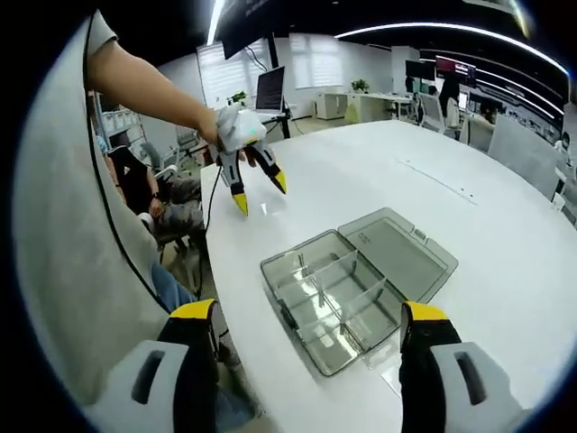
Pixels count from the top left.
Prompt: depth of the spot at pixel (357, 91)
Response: 141.3 in

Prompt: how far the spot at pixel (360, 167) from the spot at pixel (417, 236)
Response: 12.0 in

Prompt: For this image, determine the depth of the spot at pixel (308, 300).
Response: 9.4 in

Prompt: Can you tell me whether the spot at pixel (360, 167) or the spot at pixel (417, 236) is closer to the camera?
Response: the spot at pixel (417, 236)

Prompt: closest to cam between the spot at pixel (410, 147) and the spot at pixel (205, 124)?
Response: the spot at pixel (205, 124)

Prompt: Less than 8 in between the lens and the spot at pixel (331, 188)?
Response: no

